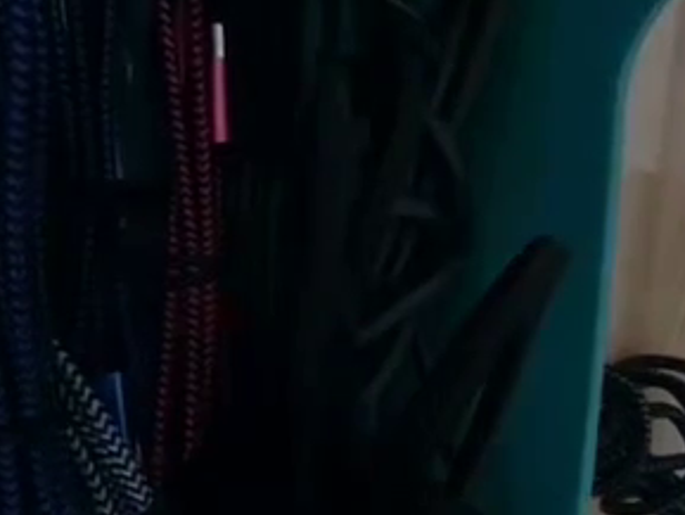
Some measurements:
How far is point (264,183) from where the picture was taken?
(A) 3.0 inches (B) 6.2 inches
(B)
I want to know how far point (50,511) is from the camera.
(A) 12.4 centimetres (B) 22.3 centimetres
(A)
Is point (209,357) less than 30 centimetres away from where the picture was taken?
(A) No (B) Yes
(B)
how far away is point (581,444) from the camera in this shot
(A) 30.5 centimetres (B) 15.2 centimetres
(B)
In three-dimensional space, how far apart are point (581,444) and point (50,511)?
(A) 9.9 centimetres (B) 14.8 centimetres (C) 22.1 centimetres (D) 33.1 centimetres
(A)
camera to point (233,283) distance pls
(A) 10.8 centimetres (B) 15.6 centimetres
(B)
